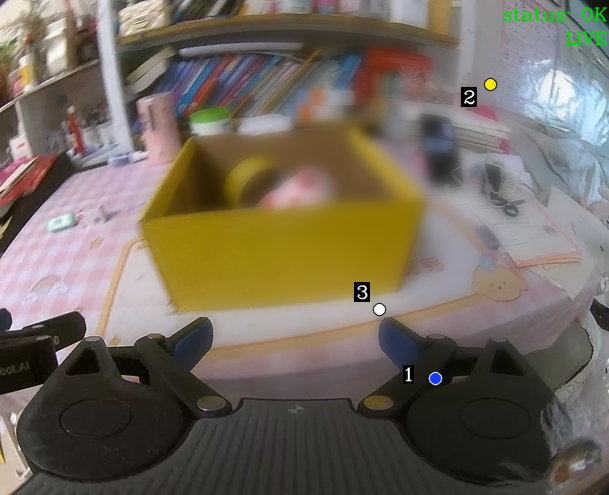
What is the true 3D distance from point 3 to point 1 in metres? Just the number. 0.220
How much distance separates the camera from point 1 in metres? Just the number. 0.067
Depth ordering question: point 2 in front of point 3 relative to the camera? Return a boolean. false
